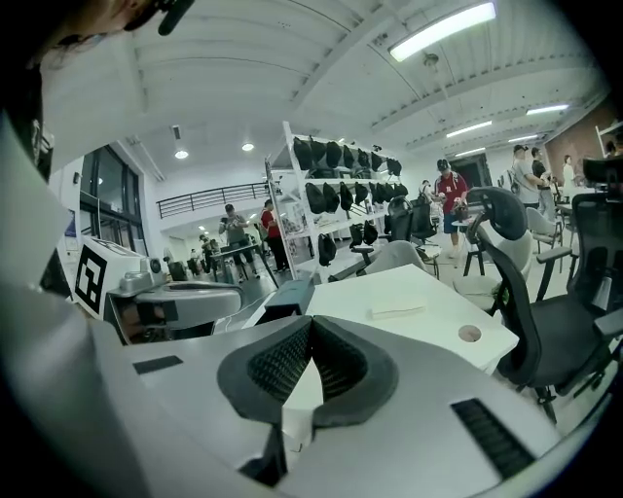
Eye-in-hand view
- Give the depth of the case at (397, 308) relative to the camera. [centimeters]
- The case at (397, 308) sits about 41.5 cm away.
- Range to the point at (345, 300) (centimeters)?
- The depth is 58.0 cm.
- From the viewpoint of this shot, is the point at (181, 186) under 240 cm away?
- No.
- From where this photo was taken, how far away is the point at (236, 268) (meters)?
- The point at (236, 268) sits about 2.951 m away.
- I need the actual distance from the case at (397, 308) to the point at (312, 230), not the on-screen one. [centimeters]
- Estimated: 86.7 cm.
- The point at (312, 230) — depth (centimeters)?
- 117.0 cm.
